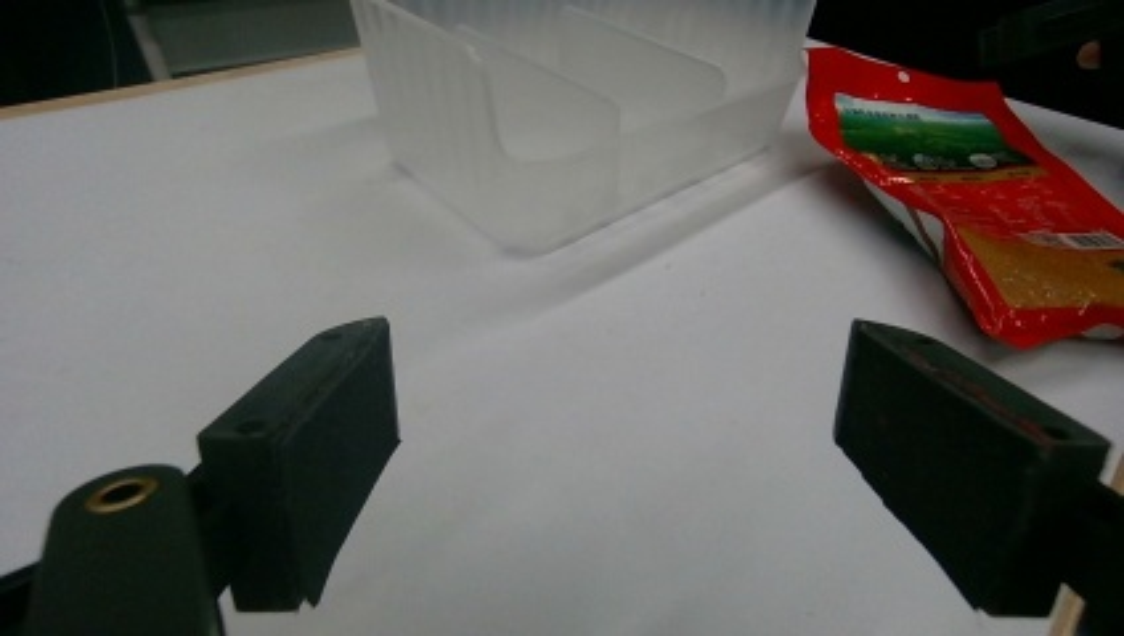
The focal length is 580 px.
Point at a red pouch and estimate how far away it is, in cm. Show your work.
Position in the image: (1013, 221)
Edges: (839, 49), (1116, 338)
Size in the image = √((1116 − 839)² + (338 − 49)²) = 400 px
Real size ≈ 21.2 cm
Depth = focal length × real size ÷ size in the image = 580 × 21.2 ÷ 400 = 30.7 cm
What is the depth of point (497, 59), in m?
0.30
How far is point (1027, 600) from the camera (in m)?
0.07
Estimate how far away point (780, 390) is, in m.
0.22
